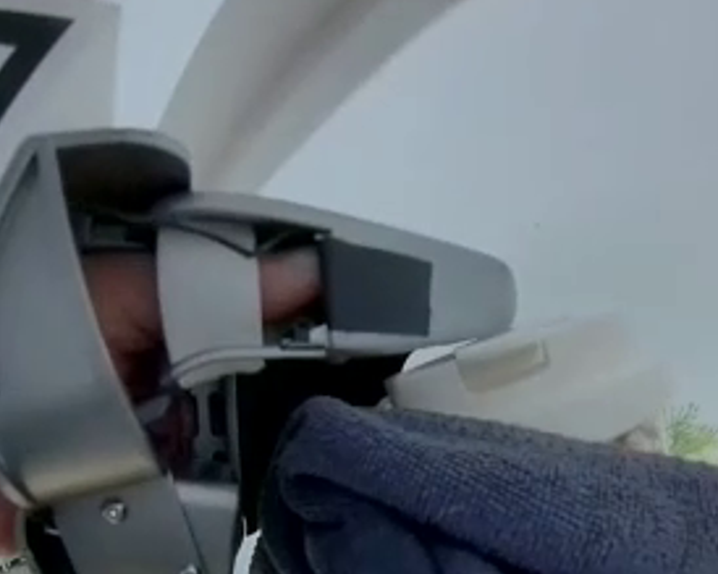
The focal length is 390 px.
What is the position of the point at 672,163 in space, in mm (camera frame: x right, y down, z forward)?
(278, -137, 312)

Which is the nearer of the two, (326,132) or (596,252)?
(596,252)

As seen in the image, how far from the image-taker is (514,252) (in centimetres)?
43.9

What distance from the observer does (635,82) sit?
335mm

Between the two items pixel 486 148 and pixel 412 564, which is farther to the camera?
pixel 486 148

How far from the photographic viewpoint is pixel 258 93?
30.65 inches

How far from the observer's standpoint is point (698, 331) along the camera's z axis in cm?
29.1

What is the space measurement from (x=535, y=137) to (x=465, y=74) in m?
0.129

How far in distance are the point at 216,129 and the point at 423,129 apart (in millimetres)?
494

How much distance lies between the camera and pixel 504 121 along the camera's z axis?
1.457 ft

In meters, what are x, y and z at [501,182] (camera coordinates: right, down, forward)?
(0.157, -0.126, 0.449)

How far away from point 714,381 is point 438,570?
38.5 centimetres

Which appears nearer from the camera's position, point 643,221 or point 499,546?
point 499,546

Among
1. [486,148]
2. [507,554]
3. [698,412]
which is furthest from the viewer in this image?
[486,148]

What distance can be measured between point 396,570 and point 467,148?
490 millimetres

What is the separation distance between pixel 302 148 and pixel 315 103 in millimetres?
76

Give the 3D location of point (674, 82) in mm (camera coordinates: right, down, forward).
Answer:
(275, -218, 307)

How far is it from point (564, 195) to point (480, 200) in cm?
10.3

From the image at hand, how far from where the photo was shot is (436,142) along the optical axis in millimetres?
515

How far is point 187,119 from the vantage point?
0.778 metres

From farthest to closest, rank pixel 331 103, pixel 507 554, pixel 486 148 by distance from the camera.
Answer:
1. pixel 331 103
2. pixel 486 148
3. pixel 507 554

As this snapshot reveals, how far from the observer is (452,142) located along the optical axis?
0.497 m

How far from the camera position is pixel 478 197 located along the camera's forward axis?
0.473 m
